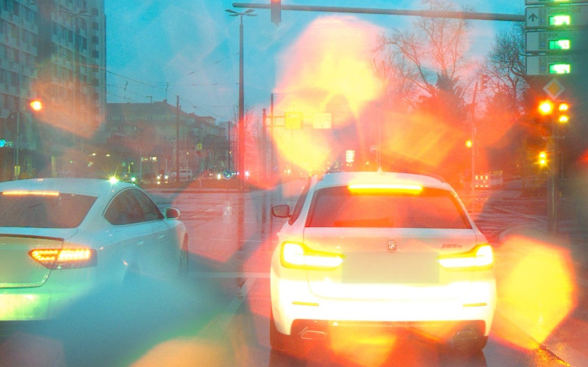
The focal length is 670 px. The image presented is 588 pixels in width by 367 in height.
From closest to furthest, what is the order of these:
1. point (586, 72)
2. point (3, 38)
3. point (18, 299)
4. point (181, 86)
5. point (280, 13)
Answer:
point (18, 299)
point (586, 72)
point (280, 13)
point (181, 86)
point (3, 38)

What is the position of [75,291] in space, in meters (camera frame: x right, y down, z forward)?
(-1.65, 0.78, 5.21)

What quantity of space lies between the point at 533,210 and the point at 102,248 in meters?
3.34

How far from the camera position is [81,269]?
5.25 metres

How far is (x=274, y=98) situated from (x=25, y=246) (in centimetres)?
6443

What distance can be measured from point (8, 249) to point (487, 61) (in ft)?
44.4

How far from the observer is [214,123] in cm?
4913

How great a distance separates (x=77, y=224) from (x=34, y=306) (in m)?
0.67

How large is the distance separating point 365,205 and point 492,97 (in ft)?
40.9

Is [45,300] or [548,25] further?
[548,25]

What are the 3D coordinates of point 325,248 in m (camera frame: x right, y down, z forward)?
(0.23, 0.45, 4.85)

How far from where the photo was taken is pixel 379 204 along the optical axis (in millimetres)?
4890

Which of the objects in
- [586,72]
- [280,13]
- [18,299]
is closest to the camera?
[18,299]

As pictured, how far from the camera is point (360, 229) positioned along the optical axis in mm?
4877

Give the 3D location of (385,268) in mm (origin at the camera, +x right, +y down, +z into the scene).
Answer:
(657, 580, 4784)

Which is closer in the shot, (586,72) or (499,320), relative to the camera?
(499,320)

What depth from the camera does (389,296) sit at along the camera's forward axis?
4805 mm

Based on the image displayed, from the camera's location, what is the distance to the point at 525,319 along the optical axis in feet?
15.6

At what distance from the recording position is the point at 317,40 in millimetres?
67981

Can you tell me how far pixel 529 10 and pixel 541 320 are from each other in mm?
12917

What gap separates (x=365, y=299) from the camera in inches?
189

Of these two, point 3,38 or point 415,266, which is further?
point 3,38

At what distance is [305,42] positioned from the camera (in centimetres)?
6828
